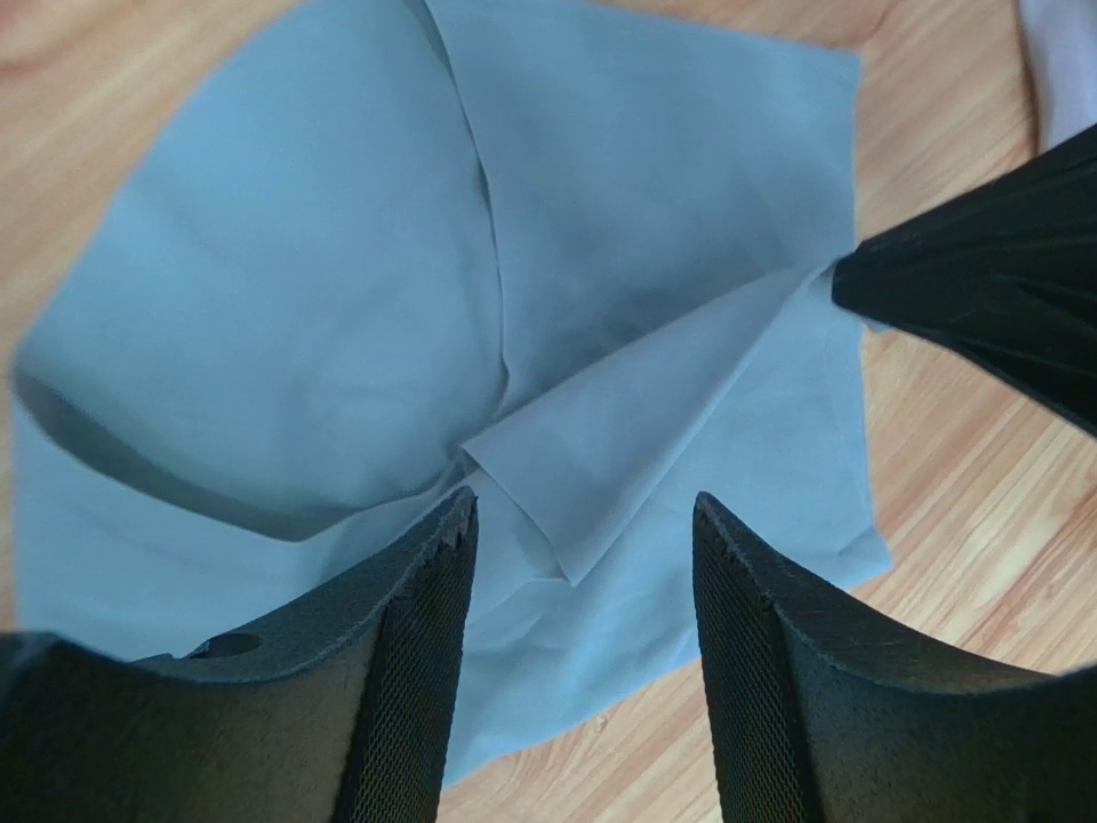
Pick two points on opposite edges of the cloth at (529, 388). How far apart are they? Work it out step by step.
True size: about 21.9 cm
Edges: (14, 397), (861, 383)
Apparent size = sqrt((861 - 14)^2 + (397 - 383)^2) = 847 px
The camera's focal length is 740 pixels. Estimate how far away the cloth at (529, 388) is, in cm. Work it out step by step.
Distance from the camera = focal length * true size / apparent size = 740 * 21.9 / 847 = 19.1 cm
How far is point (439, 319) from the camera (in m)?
0.185
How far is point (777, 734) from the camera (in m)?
0.082
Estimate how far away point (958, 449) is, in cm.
24.4
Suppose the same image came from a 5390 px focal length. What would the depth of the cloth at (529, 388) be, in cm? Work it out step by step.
Distance from the camera = focal length * true size / apparent size = 5390 * 21.9 / 847 = 139.4 cm
